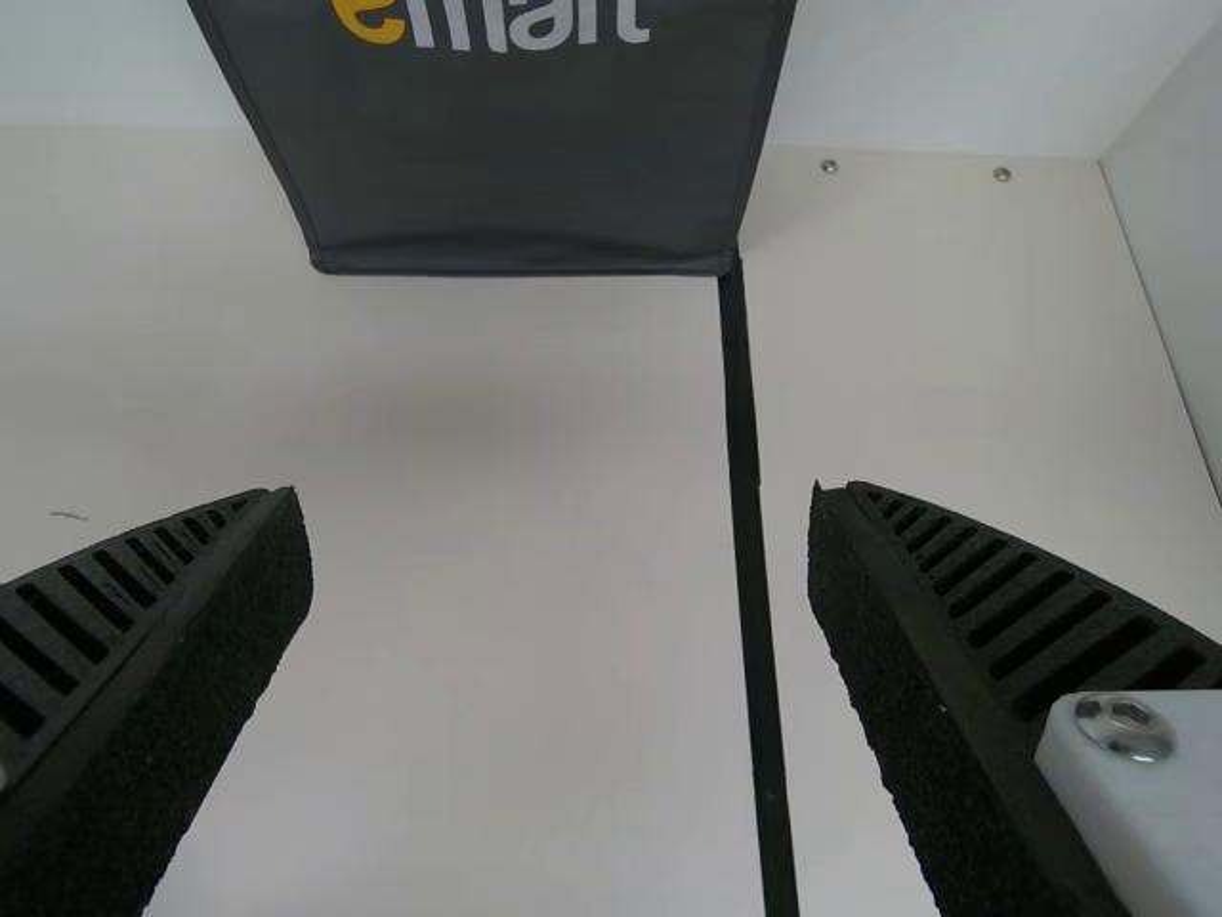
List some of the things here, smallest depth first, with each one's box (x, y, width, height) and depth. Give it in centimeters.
dark gray fabric bag: [189, 0, 603, 275]; 41.6 cm
black strap: [718, 254, 82, 663]; 42.6 cm

